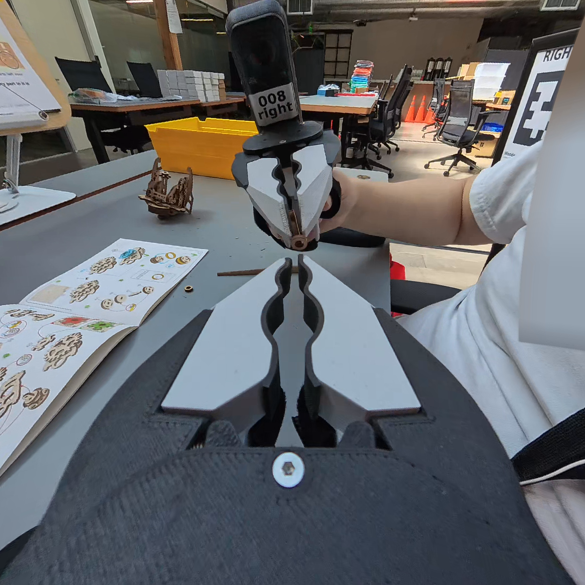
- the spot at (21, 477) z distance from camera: 7 in
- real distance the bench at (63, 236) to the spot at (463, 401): 21 in
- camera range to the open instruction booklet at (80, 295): 12 in
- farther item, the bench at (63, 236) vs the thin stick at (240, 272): the bench
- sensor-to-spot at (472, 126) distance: 143 in
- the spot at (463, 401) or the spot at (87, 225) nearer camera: the spot at (463, 401)
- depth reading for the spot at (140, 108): 81 in
